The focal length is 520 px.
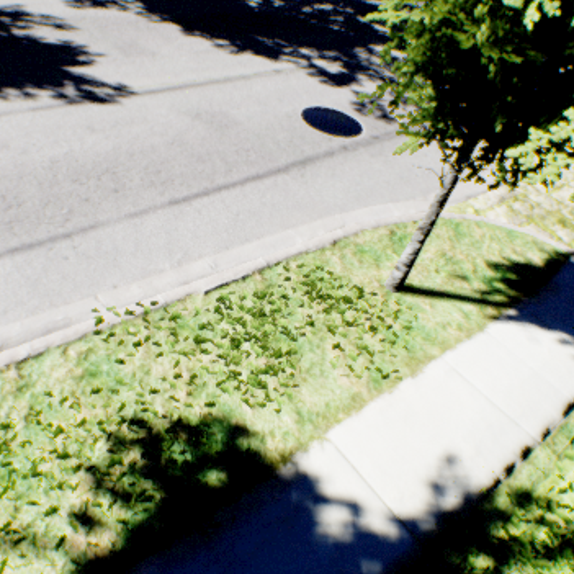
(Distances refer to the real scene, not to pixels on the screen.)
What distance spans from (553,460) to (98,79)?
827 cm

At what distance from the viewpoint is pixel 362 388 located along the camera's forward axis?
16.5 ft

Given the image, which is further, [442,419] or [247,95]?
[247,95]

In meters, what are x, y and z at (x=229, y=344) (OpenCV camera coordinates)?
(-0.56, 0.55, 4.99)

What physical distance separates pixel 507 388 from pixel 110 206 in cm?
488

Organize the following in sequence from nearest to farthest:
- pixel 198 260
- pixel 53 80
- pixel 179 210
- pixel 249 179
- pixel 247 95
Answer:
pixel 198 260, pixel 179 210, pixel 249 179, pixel 53 80, pixel 247 95

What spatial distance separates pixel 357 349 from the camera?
17.5 feet

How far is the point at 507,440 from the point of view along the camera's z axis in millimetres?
5035

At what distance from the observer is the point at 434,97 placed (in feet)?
14.8

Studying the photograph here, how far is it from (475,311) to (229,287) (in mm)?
2930

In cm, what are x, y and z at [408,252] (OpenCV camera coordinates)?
(131, -37, 588)

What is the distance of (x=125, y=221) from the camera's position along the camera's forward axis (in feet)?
19.9

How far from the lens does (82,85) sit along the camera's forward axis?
26.9 feet

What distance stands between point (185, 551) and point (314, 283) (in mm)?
3117

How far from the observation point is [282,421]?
452 centimetres

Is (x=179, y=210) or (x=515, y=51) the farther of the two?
(x=179, y=210)

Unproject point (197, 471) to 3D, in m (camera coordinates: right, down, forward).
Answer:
(-0.70, 1.43, 3.98)

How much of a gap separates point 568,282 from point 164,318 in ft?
18.0

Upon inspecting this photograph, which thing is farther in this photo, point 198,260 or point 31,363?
point 198,260

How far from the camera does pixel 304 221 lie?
702cm

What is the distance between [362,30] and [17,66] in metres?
9.14

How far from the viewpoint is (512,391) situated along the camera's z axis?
218 inches

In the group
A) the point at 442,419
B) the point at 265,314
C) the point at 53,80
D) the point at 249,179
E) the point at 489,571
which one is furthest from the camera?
the point at 53,80
